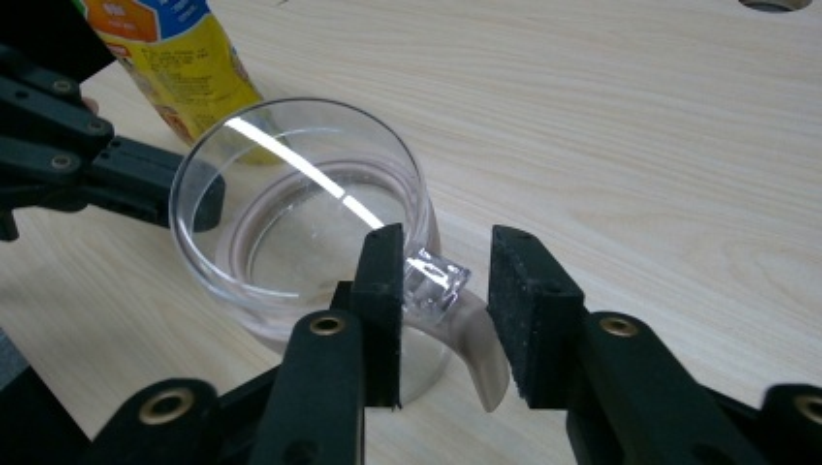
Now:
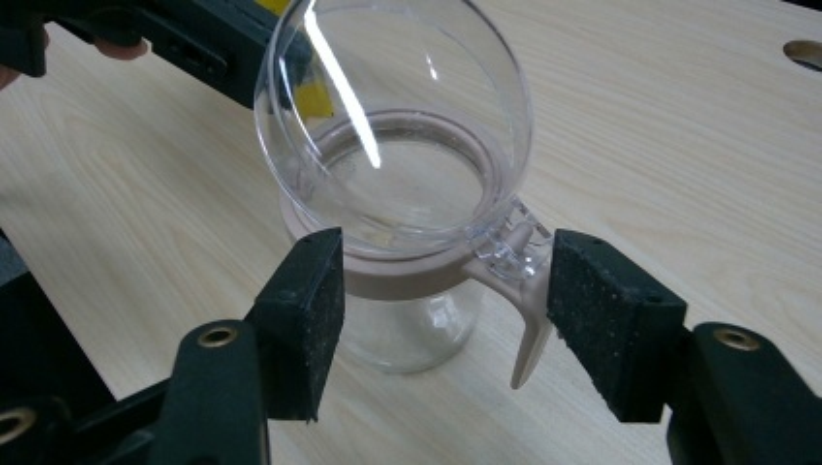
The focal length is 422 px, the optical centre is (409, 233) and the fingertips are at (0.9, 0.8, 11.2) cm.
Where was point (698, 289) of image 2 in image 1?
[673, 269]
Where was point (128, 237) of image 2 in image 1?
[117, 316]
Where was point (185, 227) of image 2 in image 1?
[168, 298]
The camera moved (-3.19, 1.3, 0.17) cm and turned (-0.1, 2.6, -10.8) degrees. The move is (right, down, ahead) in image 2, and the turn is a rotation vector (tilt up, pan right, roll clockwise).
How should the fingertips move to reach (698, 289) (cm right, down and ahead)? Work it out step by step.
In image 1: (673, 269)
Lens distortion: small
Without the rotation = (673, 269) rotated by (0.1, -2.6, 10.8) degrees = (636, 313)
Parallax in x = 636 - 698 = -62 px
Pixels from centre = 636 - 409 = 227 px
Depth = (focal length × move right - pixels from centre × move ahead) / parallax = (422 × (-3.19) - 227 × 0.17) / (-62) = (-1346.18 - 38.59) / (-62) = -1384.77 / (-62) = 22.3 cm
Right of the camera ≈ 15.4 cm
Down from the camera ≈ 3.0 cm
From the fingertips = (right, down, depth) - fingertips = (15.4, 3.0, 22.3) - (0.9, 0.8, 11.2) = (14.5, 2.2, 11.1) cm
Is that point where the fingertips would close? no
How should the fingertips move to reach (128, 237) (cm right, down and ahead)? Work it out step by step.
In image 1: (117, 316)
Lens distortion: small
Without the rotation = (117, 316) rotated by (0.1, -2.6, 10.8) degrees = (77, 258)
Parallax in x = 77 - 128 = -51 px
Pixels from centre = 77 - 409 = -332 px
Depth = (focal length × move right - pixels from centre × move ahead) / parallax = (422 × (-3.19) - (-332) × 0.17) / (-51) = (-1346.18 - (-56.44)) / (-51) = -1289.74 / (-51) = 25.3 cm
Right of the camera ≈ -17.0 cm
Down from the camera ≈ 0.2 cm
From the fingertips = (right, down, depth) - fingertips = (-17.0, 0.2, 25.3) - (0.9, 0.8, 11.2) = (-17.9, -0.6, 14.1) cm
Is that point where the fingertips would close? no
